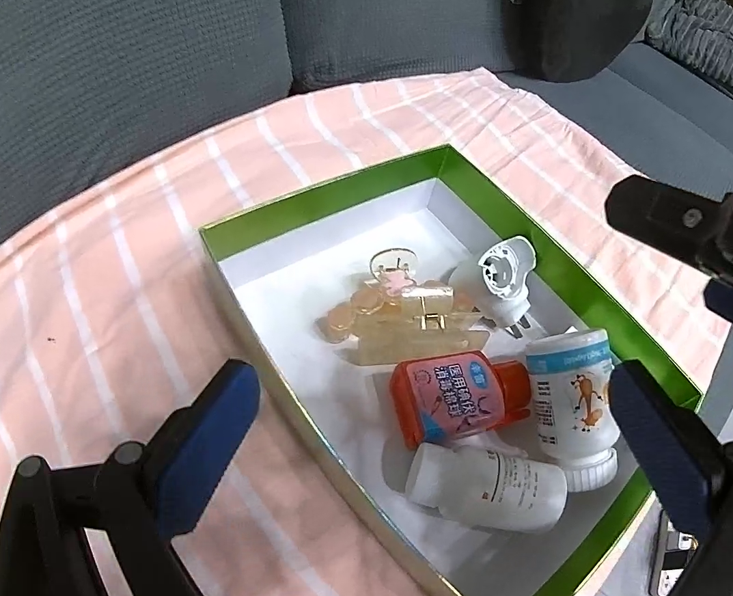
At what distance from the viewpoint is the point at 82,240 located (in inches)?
10.60

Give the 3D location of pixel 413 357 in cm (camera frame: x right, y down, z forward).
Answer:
(2.6, 3.3, 23.1)

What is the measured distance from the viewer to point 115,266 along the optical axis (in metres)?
0.264

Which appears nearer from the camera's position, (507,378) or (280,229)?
(507,378)

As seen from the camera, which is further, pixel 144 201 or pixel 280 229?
pixel 144 201

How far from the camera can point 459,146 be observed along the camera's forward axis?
0.368 m

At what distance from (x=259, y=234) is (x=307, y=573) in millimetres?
191

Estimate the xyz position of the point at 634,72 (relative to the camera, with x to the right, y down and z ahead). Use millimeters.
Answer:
(539, -457, 639)

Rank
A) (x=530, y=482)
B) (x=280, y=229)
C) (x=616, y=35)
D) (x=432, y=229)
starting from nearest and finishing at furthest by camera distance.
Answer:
(x=530, y=482) → (x=280, y=229) → (x=432, y=229) → (x=616, y=35)

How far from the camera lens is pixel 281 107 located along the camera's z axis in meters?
0.352

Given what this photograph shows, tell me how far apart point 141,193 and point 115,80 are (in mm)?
92

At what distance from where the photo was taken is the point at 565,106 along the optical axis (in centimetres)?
48.3

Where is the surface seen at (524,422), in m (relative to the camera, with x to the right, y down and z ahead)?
(0.090, 0.075, 0.228)

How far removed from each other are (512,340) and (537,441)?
7.6cm

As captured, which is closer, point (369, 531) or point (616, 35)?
point (369, 531)

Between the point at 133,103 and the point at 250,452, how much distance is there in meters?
0.259

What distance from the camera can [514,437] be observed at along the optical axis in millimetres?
229

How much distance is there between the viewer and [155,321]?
0.829ft

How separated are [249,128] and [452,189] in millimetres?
188

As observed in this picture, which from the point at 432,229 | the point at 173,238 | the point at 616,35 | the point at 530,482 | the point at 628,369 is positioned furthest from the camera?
the point at 616,35

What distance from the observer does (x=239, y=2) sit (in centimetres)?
27.9

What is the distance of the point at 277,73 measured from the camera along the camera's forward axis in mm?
354

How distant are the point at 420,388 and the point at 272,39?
0.329 metres
